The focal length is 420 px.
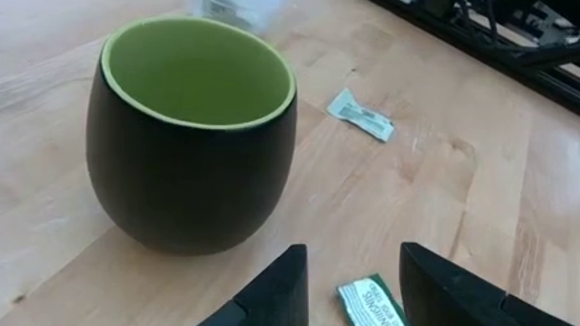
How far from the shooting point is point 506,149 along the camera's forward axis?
420mm

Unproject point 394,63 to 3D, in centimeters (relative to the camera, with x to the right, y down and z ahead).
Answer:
(11.9, -11.3, 48.0)

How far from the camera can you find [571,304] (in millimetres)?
296

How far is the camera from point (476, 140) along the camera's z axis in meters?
0.416

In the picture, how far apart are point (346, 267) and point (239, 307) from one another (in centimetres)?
20.6

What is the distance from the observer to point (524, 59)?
53.7cm

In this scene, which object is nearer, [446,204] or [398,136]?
[446,204]

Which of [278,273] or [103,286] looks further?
[103,286]

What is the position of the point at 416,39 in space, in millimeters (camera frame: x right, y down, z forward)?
(162, -157, 538)

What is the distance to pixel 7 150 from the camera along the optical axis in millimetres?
261

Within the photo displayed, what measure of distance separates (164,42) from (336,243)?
0.160m

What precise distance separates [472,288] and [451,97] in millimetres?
426

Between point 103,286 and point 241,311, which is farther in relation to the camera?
point 103,286

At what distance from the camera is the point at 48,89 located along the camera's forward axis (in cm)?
30.6

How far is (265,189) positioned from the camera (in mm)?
203

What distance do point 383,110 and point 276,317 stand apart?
1.187 feet

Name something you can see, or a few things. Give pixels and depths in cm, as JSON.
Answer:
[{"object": "packet", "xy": [377, 322], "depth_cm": 24.1}]

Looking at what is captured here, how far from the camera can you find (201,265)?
0.242 metres
